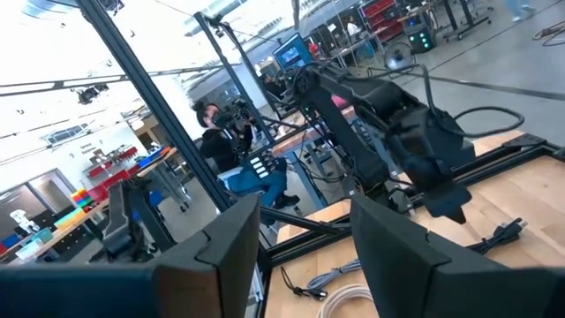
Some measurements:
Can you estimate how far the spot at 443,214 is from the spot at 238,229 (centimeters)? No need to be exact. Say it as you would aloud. Forty-five centimetres
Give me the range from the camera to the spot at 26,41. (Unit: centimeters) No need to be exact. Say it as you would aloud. Two hundred eighty-five centimetres
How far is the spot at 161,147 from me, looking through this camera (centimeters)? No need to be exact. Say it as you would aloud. Five hundred twenty centimetres
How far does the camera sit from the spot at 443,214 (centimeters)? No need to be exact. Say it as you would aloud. Forty-four centimetres
